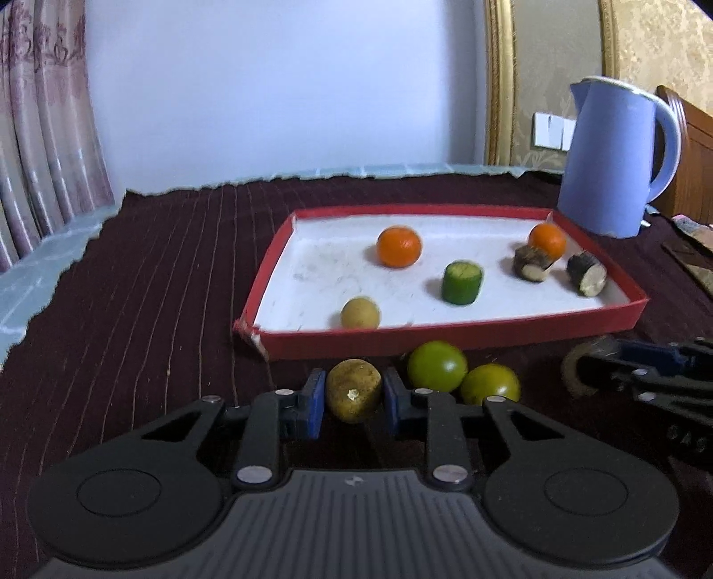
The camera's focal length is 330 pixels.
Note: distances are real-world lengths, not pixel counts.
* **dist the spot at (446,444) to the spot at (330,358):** 0.150 metres.
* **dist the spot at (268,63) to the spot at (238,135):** 0.230 metres.
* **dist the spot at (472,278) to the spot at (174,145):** 0.985 metres.
